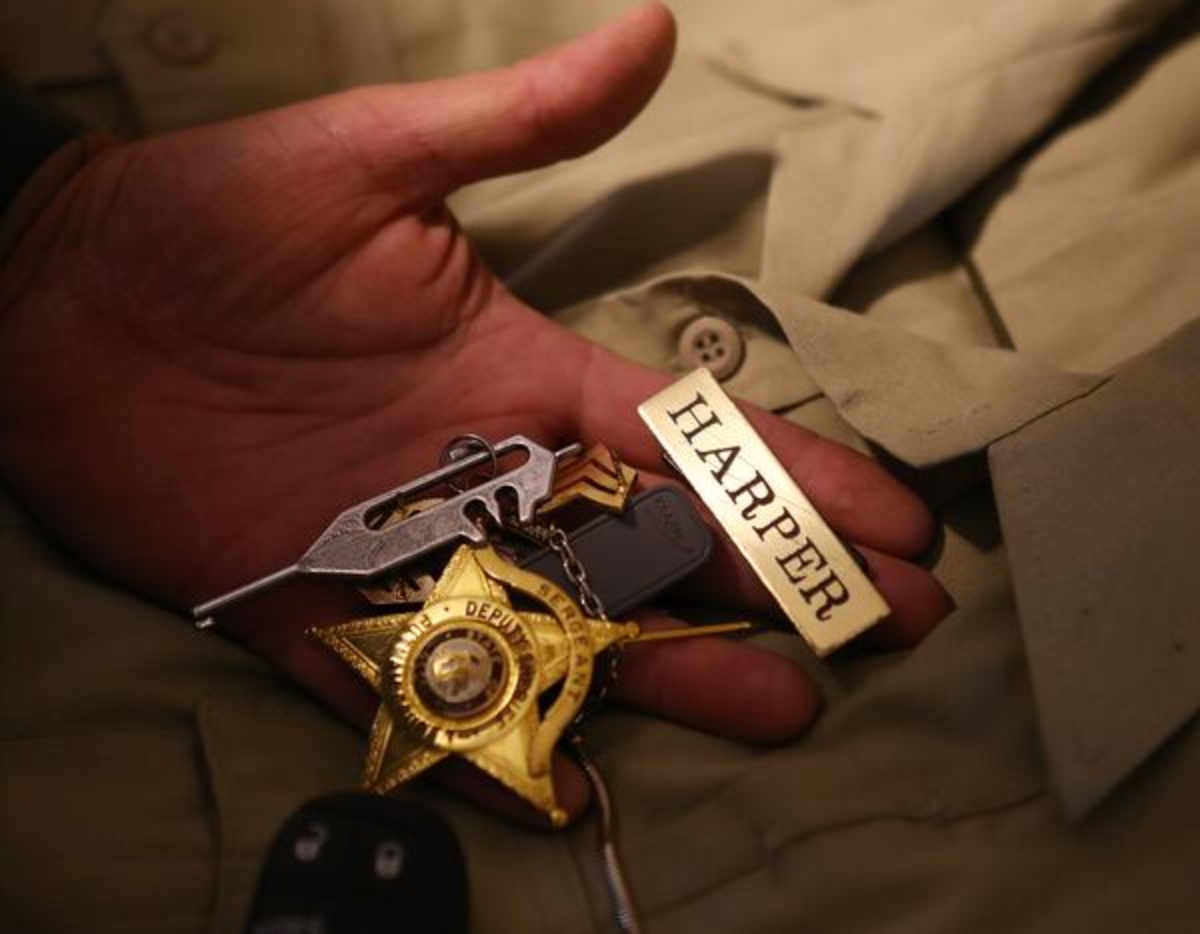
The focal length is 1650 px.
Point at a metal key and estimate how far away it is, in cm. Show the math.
Location: (421, 527)
Edges: (193, 615), (577, 451)
Size in the image = √((577 - 193)² + (615 - 451)²) = 418 px
Actual size ≈ 8.3 cm
Distance = focal length × actual size / size in the image = 1650 × 8.3 / 418 = 32.8 cm
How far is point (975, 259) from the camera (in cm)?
37.5
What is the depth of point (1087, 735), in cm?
29.1
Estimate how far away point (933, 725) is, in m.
0.31
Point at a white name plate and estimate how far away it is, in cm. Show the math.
Location: (765, 513)
Edges: (669, 387), (857, 635)
Size in the image = √((857 - 669)² + (635 - 387)²) = 311 px
Actual size ≈ 6.2 cm
Distance = focal length × actual size / size in the image = 1650 × 6.2 / 311 = 32.9 cm
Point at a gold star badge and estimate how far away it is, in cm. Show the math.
Location: (477, 675)
Edges: (381, 703), (637, 631)
Size in the image = √((637 - 381)² + (703 - 631)²) = 266 px
Actual size ≈ 5.0 cm
Distance = focal length × actual size / size in the image = 1650 × 5.0 / 266 = 31.0 cm
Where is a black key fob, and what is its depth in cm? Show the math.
Location: (633, 551)
Edges: (525, 569), (705, 525)
Size in the image = √((705 - 525)² + (569 - 525)²) = 185 px
Actual size ≈ 3.7 cm
Distance = focal length × actual size / size in the image = 1650 × 3.7 / 185 = 33.0 cm
